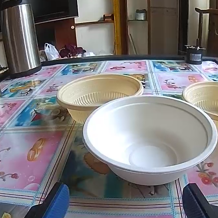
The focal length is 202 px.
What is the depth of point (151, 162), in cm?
24.6
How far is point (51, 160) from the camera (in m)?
0.256
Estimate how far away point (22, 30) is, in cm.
54.8
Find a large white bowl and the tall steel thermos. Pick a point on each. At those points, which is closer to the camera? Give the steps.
Large white bowl: at (150, 138), depth ≈ 28.1 cm
Tall steel thermos: at (19, 33), depth ≈ 54.8 cm
Depths: 28.1 < 54.8
Closer to the camera: large white bowl
